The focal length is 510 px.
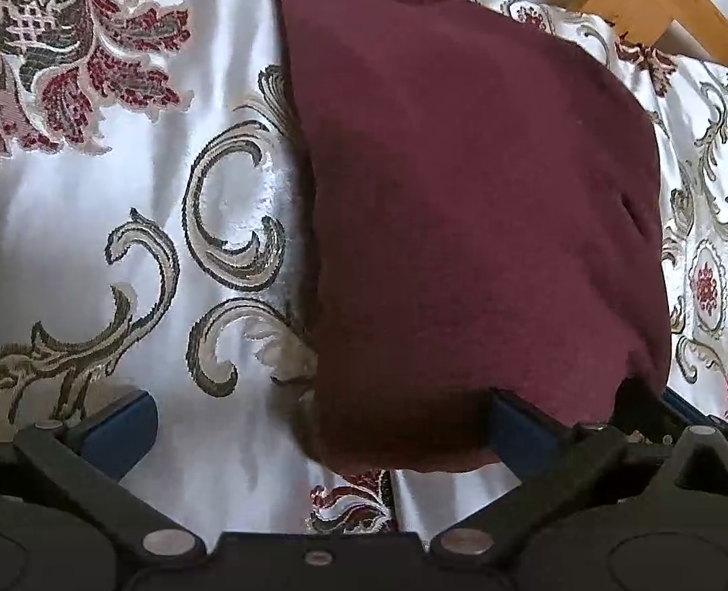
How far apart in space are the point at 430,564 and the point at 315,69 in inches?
8.02

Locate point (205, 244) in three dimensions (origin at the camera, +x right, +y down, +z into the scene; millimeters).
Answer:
(-59, -19, 182)

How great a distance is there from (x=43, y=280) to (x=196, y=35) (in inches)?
5.34

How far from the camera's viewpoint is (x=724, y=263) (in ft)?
1.24

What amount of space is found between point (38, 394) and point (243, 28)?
19.5cm

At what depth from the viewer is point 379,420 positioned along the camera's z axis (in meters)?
0.16

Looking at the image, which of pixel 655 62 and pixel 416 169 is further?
pixel 655 62

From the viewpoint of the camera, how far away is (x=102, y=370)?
5.70 inches

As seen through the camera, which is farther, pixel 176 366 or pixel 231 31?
pixel 231 31

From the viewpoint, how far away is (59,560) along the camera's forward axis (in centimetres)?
5.0

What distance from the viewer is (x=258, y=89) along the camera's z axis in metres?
0.22

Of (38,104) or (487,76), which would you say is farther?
(487,76)

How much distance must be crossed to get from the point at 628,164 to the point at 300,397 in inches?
8.94

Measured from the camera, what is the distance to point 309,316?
0.19 m

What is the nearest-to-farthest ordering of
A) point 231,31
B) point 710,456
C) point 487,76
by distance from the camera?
1. point 710,456
2. point 231,31
3. point 487,76

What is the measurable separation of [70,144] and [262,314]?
96 millimetres

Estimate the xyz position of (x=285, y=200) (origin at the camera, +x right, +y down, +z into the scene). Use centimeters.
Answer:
(-3.1, -3.8, 20.3)

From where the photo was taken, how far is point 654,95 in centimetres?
40.0

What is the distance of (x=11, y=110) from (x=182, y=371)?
0.11 m

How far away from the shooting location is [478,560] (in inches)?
2.34

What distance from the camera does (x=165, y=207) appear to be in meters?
0.18

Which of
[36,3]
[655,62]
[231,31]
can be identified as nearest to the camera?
[36,3]

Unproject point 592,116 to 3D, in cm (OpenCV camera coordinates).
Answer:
(14.0, -10.5, 27.3)
